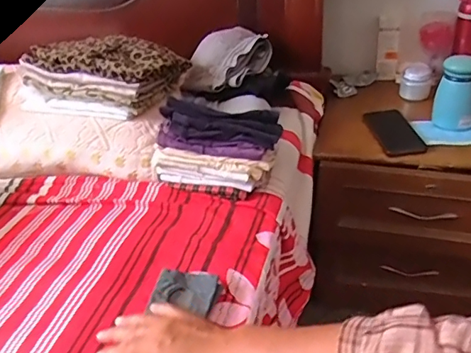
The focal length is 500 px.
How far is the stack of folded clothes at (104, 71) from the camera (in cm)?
95.4
